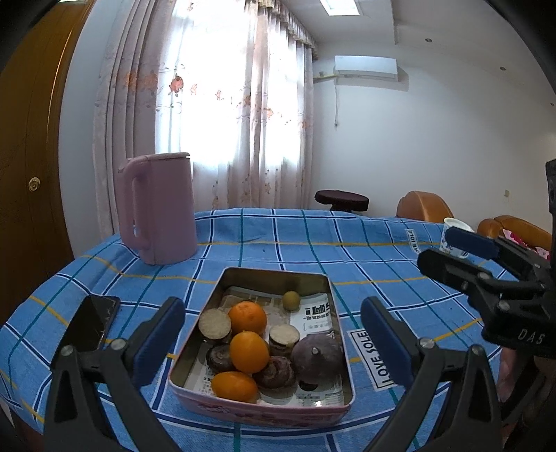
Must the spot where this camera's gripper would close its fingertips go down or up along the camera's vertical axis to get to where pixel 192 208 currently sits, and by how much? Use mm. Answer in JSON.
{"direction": "up", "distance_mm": 98}

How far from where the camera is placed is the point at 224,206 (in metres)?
1.416

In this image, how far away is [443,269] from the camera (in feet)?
0.319

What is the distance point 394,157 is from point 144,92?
2.553 m

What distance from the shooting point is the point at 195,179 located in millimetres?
1195

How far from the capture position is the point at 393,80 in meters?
1.743

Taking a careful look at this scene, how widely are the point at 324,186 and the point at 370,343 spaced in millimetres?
2626

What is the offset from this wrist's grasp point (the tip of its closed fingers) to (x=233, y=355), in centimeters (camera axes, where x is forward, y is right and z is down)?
(3.3, -3.3, 6.7)

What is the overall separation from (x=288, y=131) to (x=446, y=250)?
6.526 feet

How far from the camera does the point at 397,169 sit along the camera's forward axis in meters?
2.161

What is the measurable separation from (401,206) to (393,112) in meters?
1.214

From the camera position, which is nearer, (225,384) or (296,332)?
(225,384)

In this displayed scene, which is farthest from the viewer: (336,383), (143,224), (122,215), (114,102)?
(114,102)

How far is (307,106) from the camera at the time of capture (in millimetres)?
2173

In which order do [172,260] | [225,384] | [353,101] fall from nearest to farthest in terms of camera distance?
[225,384] < [172,260] < [353,101]

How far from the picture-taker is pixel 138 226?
35.0 centimetres

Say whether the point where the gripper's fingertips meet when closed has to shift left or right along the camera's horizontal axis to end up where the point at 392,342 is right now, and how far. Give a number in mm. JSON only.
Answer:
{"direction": "right", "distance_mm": 51}

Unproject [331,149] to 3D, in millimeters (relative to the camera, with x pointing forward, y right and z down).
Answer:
(2483, 769, -1130)

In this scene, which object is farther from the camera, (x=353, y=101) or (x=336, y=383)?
(x=353, y=101)

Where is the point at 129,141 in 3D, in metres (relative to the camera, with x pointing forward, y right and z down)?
(0.712, -0.628, -0.425)

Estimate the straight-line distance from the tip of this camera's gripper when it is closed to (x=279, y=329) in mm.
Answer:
104

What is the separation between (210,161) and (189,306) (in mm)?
1151

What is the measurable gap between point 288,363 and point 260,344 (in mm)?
32

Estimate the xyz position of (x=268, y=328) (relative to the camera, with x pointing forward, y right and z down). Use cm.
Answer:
(25.1, -0.4, 11.4)

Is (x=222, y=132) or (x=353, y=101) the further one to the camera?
(x=353, y=101)

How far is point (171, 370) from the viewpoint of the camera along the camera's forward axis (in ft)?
0.447

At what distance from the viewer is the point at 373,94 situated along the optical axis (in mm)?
1965
